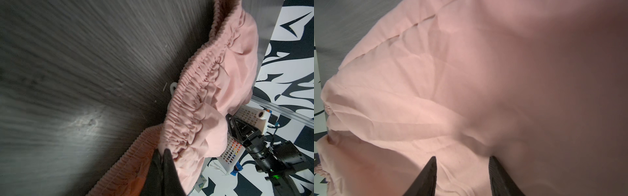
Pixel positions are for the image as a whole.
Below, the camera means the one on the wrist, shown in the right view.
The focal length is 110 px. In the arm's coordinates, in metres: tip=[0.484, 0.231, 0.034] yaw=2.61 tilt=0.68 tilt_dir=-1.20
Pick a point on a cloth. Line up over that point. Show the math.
Cloth: at (424, 88)
Going straight down, the gripper lands at: (471, 154)
Offset right in the picture ≈ -0.037 m
Offset up in the picture ≈ 0.058 m
Picture right, in the arm's axes = (cos(yaw), sin(yaw)) = (cos(2.61), sin(2.61)) = (-0.862, 0.507)
Picture up, in the arm's axes = (-sin(yaw), cos(yaw)) = (-0.507, -0.862)
Move = offset right × picture right + offset up × picture up = -0.037 × (-0.862, 0.507) + 0.058 × (-0.507, -0.862) = (0.002, -0.069) m
Goal = tip + move = (0.484, 0.231) + (0.002, -0.069) = (0.486, 0.162) m
Distance to move = √(0.002² + (-0.069)²) = 0.069 m
Lined up to begin with (within 0.02 m)? 0.069 ≥ 0.02, so no
